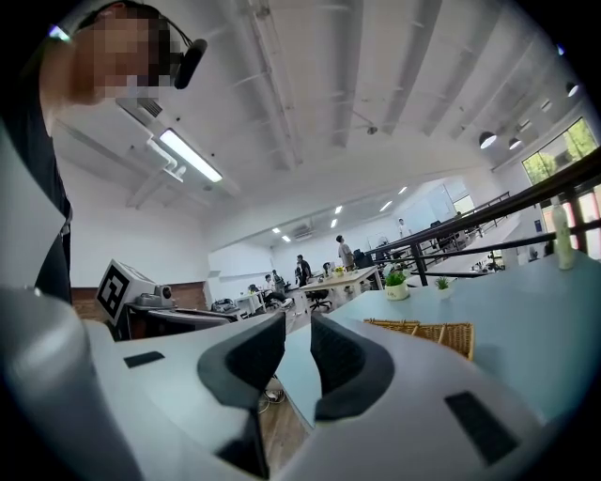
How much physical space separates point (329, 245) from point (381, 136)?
3.892m

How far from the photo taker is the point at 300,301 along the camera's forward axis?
180.90 inches

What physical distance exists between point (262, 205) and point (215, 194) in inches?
46.63

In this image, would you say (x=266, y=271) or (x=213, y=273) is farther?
(x=266, y=271)

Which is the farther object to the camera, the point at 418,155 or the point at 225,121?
the point at 418,155

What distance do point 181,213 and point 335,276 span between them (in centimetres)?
361.8

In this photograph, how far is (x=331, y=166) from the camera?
297.7 centimetres

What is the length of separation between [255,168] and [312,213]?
159.7cm

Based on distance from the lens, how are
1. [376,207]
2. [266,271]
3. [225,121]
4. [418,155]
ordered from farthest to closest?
1. [266,271]
2. [376,207]
3. [418,155]
4. [225,121]

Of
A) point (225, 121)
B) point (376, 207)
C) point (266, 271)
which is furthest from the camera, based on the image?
point (266, 271)

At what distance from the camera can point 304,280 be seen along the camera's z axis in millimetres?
4588

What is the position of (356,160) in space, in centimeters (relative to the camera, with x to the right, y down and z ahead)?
(132.2, -197.7, 292.8)

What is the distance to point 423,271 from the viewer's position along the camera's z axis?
1.212 metres

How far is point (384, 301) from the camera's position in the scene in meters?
0.674

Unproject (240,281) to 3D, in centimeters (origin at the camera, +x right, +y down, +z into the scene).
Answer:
(-191.6, 120.6, 430.8)

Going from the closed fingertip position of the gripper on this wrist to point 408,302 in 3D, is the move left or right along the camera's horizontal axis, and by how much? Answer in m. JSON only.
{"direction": "right", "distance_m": 0.503}

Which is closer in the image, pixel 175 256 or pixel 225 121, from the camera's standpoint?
pixel 225 121

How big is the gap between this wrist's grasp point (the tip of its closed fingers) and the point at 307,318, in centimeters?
318.8

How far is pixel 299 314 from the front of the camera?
130.31 inches

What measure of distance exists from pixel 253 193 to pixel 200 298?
2680mm

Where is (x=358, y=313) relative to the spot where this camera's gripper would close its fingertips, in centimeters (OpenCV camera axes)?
(30.6, 30.5, 55.4)

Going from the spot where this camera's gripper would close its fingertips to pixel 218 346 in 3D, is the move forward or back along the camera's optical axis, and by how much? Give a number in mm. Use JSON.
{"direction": "back", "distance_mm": 58}

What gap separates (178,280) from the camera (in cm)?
218.6

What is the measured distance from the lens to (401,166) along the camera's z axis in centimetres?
277.1

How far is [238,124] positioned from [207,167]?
2.872ft

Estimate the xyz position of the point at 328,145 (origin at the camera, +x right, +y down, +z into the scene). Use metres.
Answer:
(0.654, -2.315, 2.891)

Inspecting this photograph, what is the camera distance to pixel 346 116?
2131mm
